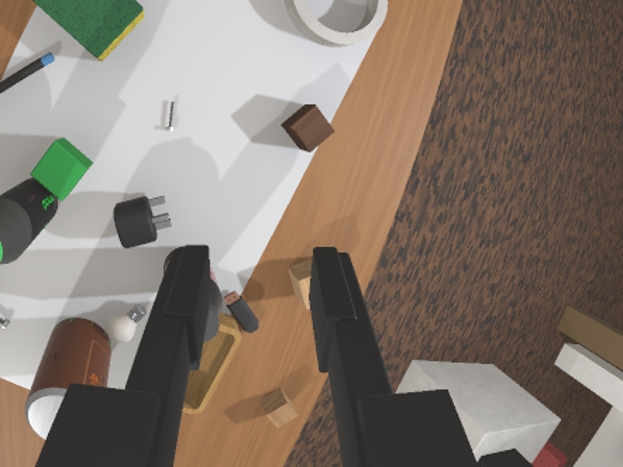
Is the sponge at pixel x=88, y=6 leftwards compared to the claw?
yes
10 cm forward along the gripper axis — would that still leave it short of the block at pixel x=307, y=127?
yes
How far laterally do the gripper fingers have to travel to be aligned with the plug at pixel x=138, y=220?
left by 10.2 cm
